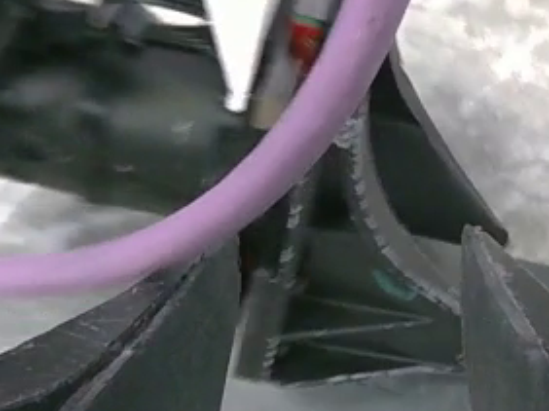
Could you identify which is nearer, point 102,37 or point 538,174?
point 102,37

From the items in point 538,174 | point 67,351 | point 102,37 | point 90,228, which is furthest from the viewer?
point 90,228

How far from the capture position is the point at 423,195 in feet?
0.883

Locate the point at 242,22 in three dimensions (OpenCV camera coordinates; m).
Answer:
(-0.007, -0.043, 0.178)

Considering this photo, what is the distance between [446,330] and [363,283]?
0.033 meters

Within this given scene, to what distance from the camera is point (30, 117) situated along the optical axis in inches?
8.26

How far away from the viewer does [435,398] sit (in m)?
0.275

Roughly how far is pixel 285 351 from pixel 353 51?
154 millimetres

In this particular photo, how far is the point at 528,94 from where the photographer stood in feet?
0.974

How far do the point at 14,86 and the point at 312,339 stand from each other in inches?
4.39

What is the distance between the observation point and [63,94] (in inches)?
8.19

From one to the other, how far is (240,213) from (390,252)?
0.084 m

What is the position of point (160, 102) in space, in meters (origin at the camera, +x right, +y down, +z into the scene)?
(-0.030, -0.028, 0.207)

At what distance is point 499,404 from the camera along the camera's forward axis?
100mm

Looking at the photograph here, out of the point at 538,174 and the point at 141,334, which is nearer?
the point at 141,334

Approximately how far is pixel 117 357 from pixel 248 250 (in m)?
0.112

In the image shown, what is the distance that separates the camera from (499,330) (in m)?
0.098

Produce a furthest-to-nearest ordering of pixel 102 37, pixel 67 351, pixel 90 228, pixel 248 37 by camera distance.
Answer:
pixel 90 228, pixel 102 37, pixel 248 37, pixel 67 351

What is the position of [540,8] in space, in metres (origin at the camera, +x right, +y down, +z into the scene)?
(0.110, -0.081, 0.302)

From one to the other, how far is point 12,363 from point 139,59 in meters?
0.135

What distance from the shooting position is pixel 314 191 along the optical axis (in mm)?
190

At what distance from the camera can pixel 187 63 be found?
0.212 m

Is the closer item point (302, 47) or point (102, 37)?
point (302, 47)
